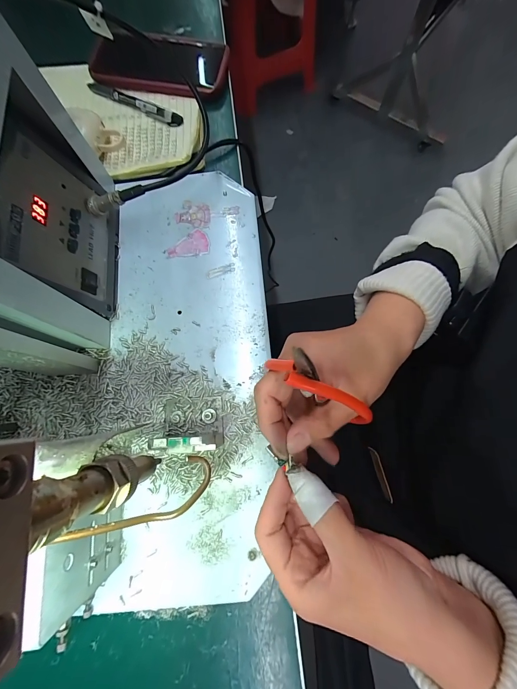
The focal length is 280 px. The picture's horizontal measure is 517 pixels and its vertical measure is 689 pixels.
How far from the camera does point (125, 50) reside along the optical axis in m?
0.382

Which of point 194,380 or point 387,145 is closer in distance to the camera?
point 194,380

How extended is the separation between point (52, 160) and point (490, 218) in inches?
14.39

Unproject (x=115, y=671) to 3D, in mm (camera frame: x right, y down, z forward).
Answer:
(-110, 251, 218)

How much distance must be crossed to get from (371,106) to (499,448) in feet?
4.899

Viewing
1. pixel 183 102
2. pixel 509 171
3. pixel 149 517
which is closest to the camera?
pixel 149 517

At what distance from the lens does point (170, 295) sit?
0.905 ft

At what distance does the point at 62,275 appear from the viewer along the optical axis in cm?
22.7

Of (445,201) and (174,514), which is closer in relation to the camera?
(174,514)

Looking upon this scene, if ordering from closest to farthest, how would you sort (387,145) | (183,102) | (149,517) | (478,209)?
1. (149,517)
2. (478,209)
3. (183,102)
4. (387,145)

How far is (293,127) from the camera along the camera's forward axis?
1.287 metres

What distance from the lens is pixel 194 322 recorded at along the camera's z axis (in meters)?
0.267

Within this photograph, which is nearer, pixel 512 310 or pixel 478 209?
pixel 512 310

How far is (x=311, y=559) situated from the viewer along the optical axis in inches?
6.58

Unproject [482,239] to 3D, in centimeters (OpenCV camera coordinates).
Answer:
(18.7, -8.7, 23.7)

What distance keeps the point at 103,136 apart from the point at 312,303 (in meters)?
0.378

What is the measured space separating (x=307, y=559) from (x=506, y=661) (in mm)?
108

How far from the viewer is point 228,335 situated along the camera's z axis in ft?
0.863

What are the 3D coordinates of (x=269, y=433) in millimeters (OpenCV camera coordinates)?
(6, 51, 164)

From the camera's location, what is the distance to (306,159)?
123.6cm

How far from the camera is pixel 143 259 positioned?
0.939ft

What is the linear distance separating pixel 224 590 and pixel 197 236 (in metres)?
0.309

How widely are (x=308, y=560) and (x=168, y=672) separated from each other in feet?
0.546
